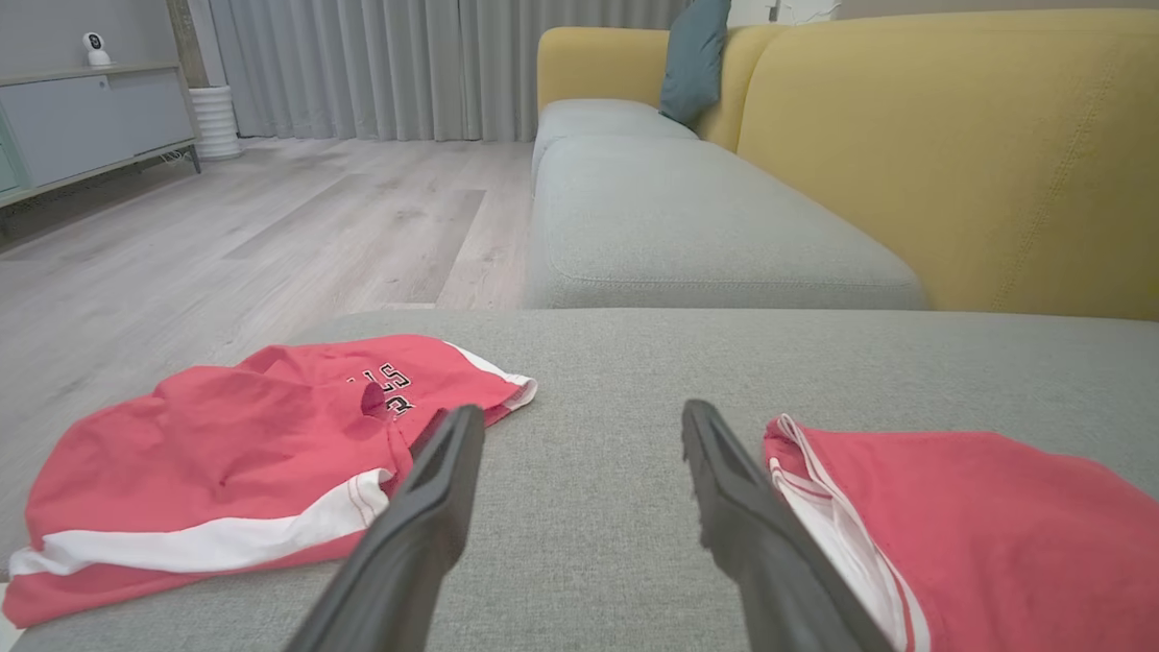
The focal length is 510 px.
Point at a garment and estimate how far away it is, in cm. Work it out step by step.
Pixel: (234, 475)
Endpoints: (25, 513), (525, 403)
Size in the image = √((525 - 25)² + (513 - 403)²) = 512 px
Actual size ≈ 29.8 cm
Distance from the camera = focal length × actual size / size in the image = 510 × 29.8 / 512 = 29.7 cm
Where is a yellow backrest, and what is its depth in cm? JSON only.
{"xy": [1018, 139], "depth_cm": 61.2}
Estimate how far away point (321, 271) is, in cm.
150.7
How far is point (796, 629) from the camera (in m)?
0.062
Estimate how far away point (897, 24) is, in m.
0.902
